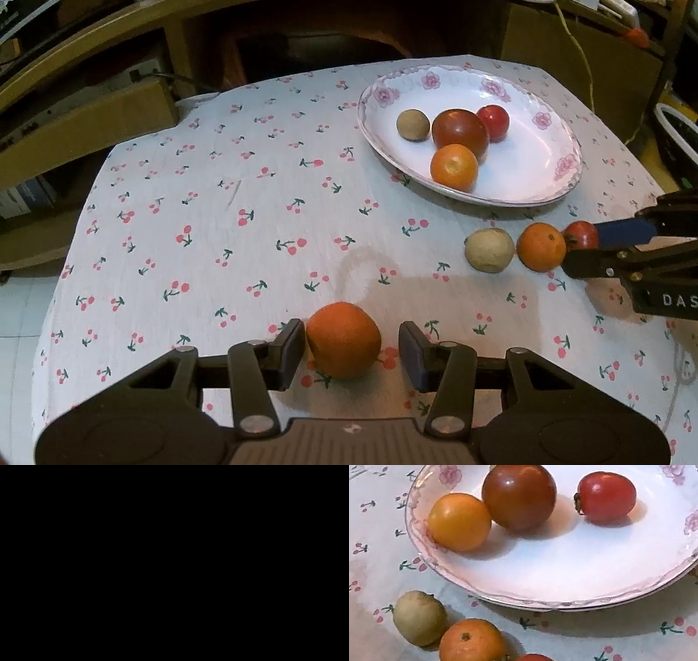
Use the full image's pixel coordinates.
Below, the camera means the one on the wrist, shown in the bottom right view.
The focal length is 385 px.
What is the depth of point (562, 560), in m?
0.22
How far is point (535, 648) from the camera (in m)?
0.19
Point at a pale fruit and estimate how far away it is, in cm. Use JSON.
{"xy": [419, 618], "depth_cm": 17.9}
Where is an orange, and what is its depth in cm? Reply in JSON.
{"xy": [472, 651], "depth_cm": 16.3}
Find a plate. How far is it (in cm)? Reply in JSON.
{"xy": [650, 563], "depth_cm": 20.3}
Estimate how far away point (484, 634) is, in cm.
16.9
